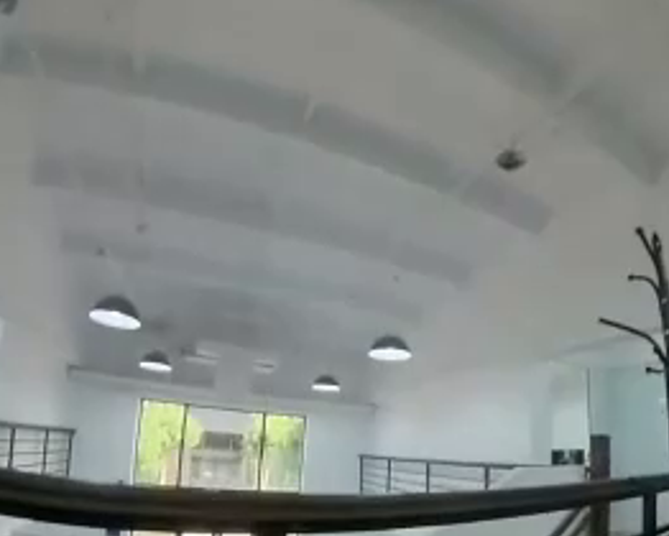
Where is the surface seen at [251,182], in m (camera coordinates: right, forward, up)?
(-0.838, 4.050, 0.862)

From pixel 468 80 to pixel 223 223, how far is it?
297.1 cm

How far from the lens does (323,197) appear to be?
13.545 feet

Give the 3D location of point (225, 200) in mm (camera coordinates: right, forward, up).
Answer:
(-1172, 4348, 739)

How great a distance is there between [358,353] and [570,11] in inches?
231.58

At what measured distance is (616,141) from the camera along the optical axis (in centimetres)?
257.3

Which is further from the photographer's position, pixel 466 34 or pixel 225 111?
pixel 225 111

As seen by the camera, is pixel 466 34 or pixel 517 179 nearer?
pixel 466 34

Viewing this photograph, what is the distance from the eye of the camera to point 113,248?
16.544ft

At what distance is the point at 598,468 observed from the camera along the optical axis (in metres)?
2.407

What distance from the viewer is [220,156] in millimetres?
3800

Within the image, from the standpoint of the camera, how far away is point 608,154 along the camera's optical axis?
2587 millimetres

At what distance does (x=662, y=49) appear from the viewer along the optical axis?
72.79 inches

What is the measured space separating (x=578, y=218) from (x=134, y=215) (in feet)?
15.957

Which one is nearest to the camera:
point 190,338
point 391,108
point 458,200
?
point 391,108

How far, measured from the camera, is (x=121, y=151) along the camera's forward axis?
3791mm

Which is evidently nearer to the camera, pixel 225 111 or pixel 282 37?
pixel 282 37

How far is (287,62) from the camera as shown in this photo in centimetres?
291.8

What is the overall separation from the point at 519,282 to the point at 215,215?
3476mm

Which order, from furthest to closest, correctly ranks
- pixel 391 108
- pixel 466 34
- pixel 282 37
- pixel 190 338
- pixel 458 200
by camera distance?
pixel 190 338 → pixel 458 200 → pixel 391 108 → pixel 282 37 → pixel 466 34

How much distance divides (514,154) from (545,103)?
2.172 ft

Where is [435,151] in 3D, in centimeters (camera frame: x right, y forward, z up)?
(86.3, 342.3, 107.2)

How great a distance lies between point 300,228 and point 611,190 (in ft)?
10.776
